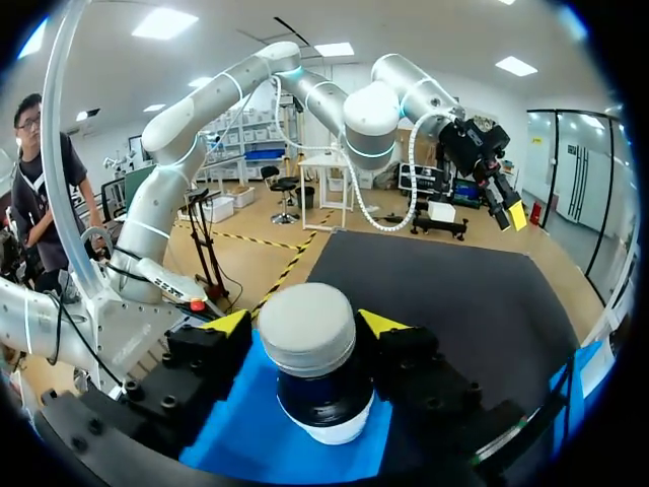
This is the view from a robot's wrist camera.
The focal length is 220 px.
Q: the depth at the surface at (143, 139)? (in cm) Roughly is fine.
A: 32 centimetres
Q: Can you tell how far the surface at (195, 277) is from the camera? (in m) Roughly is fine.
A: 1.58 metres
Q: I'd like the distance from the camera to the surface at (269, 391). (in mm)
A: 208 millimetres
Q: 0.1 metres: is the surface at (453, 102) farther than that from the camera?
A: yes
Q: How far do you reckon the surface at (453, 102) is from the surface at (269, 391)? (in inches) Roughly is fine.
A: 20 inches
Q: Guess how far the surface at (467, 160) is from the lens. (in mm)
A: 240 millimetres
